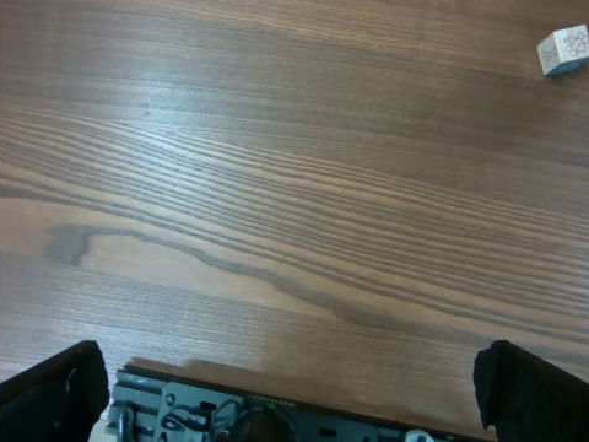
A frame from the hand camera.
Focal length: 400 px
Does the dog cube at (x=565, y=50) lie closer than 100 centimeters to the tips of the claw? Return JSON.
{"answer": true}
